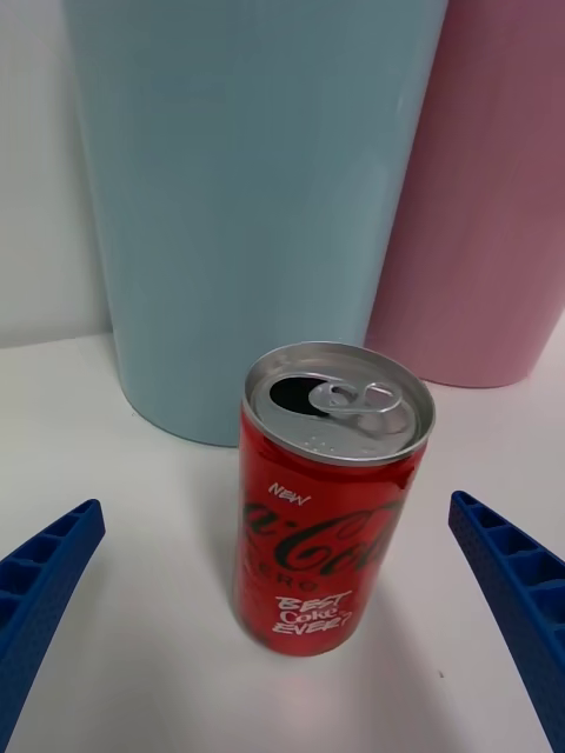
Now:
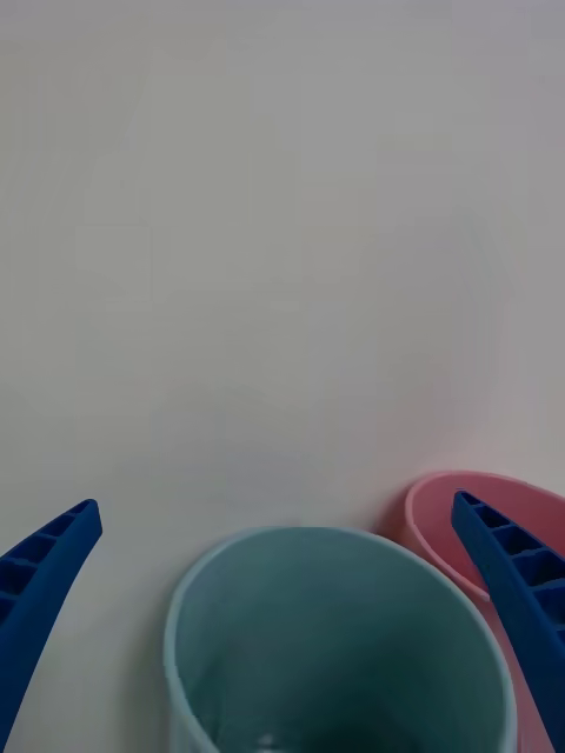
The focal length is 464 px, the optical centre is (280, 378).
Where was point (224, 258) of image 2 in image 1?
out of view
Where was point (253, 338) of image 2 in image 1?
out of view
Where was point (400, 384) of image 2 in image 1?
out of view
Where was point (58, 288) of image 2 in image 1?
out of view
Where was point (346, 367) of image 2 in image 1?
out of view
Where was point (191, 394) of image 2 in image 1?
out of view
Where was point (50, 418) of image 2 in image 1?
out of view
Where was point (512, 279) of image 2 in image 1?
out of view
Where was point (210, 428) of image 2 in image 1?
out of view
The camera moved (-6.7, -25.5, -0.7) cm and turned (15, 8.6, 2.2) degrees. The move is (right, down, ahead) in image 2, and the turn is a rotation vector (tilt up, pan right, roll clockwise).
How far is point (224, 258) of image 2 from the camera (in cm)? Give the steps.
Match in image 1: out of view, so can't triangulate
Estimated depth ≈ 21.8 cm
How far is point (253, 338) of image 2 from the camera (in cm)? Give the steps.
Match in image 1: out of view, so can't triangulate
Estimated depth ≈ 24.2 cm
